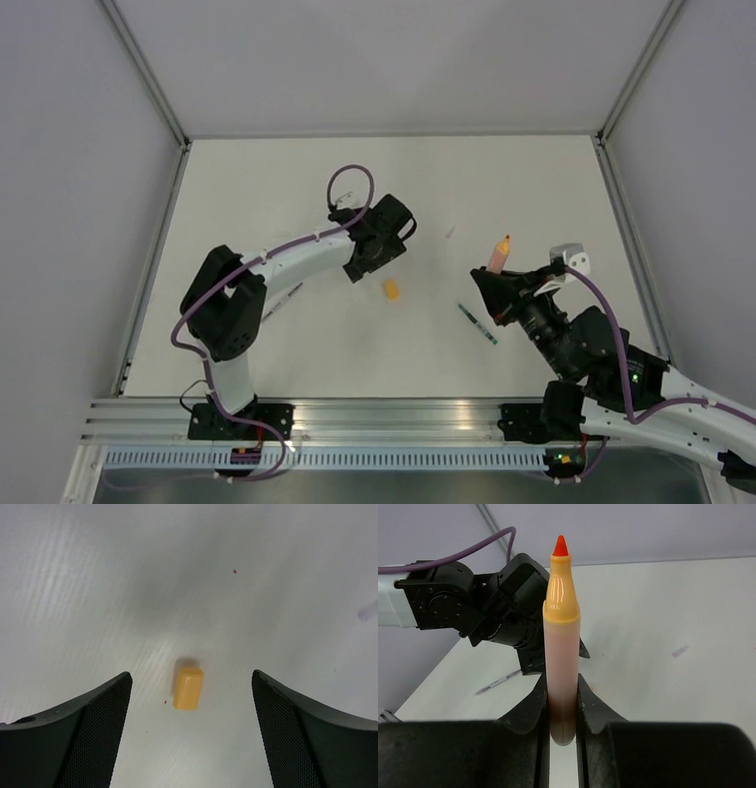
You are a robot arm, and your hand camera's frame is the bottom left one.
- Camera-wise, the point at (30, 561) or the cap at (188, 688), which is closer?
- the point at (30, 561)
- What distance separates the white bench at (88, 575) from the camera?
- ~171 millimeters
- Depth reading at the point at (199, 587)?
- ~192 millimeters
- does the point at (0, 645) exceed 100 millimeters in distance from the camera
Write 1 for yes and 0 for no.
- 1
